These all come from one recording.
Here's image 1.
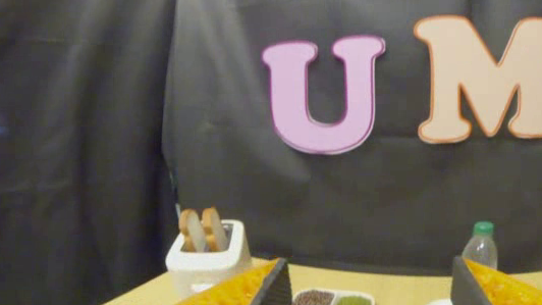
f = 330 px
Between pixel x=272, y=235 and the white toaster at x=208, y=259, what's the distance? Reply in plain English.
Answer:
The distance is about 382 mm.
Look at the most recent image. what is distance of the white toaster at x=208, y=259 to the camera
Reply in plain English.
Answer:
Roughly 487 mm from the viewpoint.
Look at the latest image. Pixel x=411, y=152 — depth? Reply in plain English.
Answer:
667 mm from the camera.
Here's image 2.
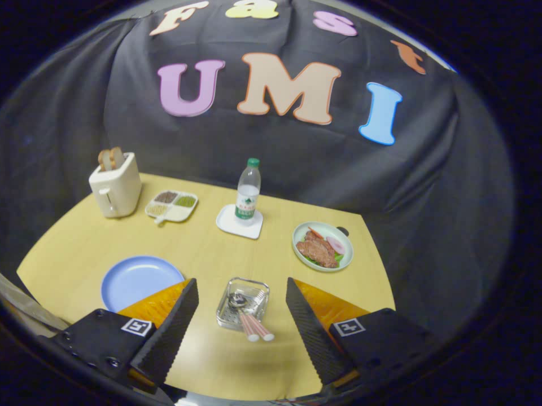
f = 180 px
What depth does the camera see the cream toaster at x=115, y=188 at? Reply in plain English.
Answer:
394 mm from the camera.
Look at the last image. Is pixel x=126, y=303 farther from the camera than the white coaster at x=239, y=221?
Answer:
No
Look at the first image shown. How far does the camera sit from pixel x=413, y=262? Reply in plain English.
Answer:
Depth: 695 mm.
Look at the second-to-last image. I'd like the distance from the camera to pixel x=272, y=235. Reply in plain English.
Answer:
851 mm, roughly.
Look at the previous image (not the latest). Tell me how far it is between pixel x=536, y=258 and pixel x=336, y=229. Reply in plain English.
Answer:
Close to 491 mm.
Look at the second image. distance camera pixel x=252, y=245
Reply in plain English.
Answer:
Looks like 497 mm.
